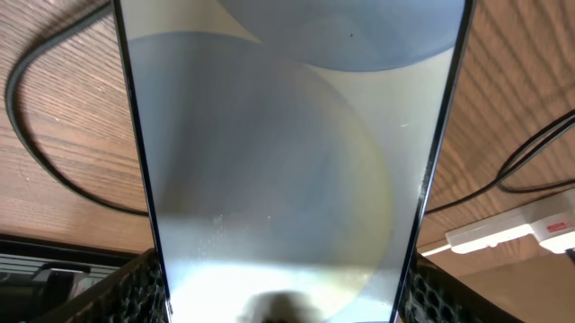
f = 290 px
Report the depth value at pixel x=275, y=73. 65 mm.
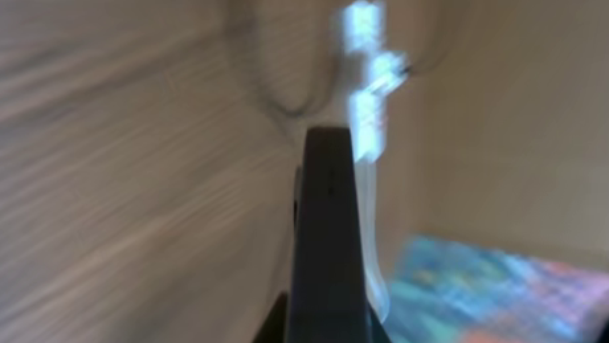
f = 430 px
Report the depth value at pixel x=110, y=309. 280 mm.
